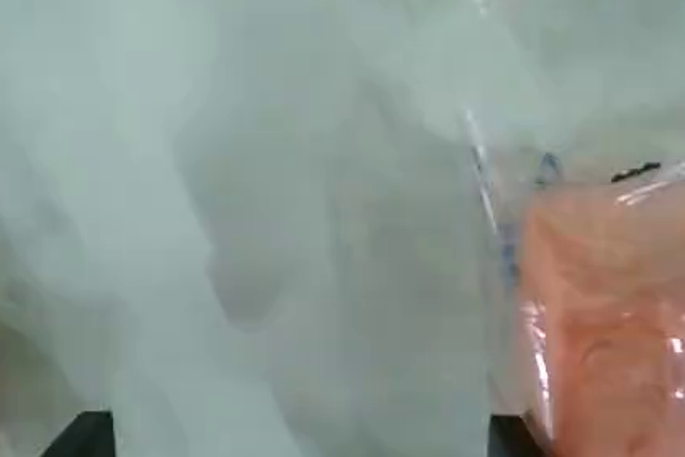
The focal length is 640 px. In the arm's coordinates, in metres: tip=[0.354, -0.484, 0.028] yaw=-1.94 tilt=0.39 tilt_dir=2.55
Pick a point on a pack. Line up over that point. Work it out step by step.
Pack: at (664, 305)
Going straight down, the gripper lands at: (319, 349)
Offset right in the picture ~ 0.079 m
Offset up in the picture ~ 0.037 m
Picture right, in the arm's axes = (cos(yaw), sin(yaw)) = (cos(-1.94), sin(-1.94)) = (-0.361, -0.933)
Picture up, in the arm's axes = (-sin(yaw), cos(yaw)) = (0.933, -0.361)
Move = offset right * picture right + offset up * picture up = 0.079 * (-0.361, -0.933) + 0.037 * (0.933, -0.361) = (0.006, -0.087) m
New position = tip + move = (0.354, -0.484) + (0.006, -0.087) = (0.360, -0.571) m
Distance to move = sqrt(0.006**2 + (-0.087)**2) = 0.087 m
Lined up already (within 0.02 m)? 0.087 >= 0.02, so no
